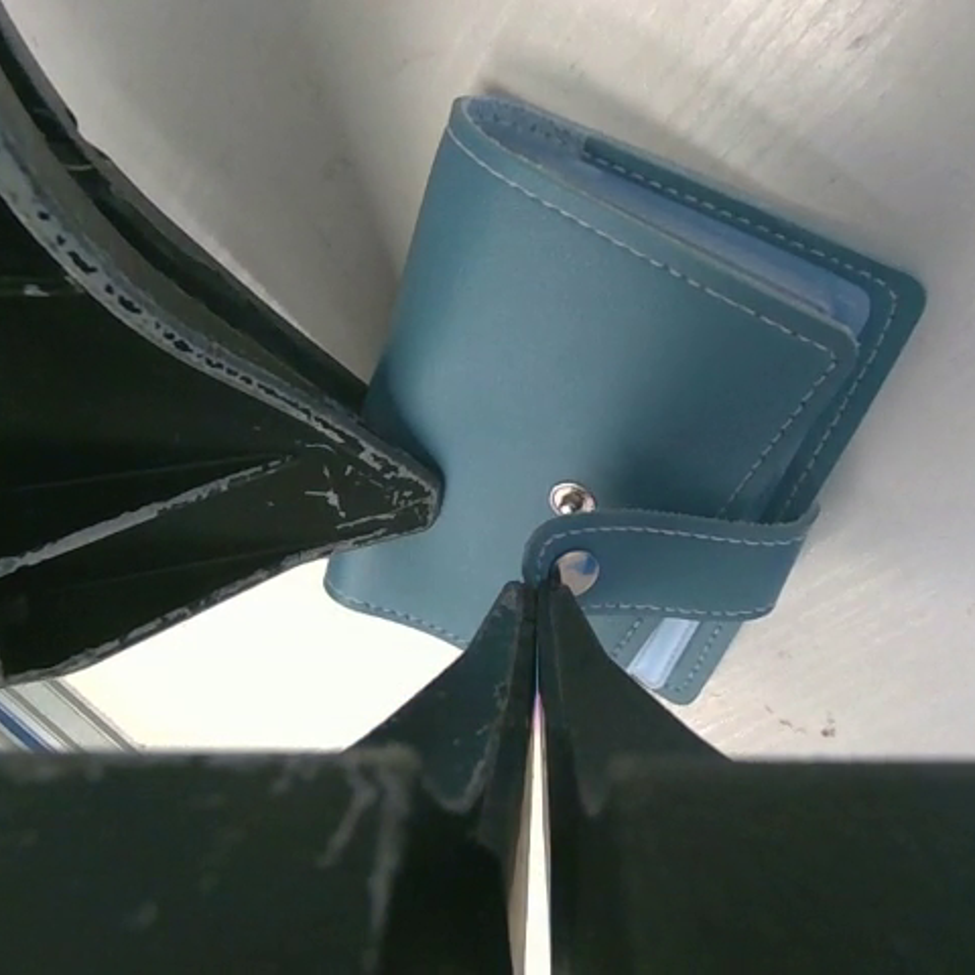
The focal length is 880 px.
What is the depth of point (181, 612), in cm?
14.4
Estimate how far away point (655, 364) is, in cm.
13.2
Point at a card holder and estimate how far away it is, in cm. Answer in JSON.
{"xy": [646, 344], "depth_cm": 13.1}
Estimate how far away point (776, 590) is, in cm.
14.5
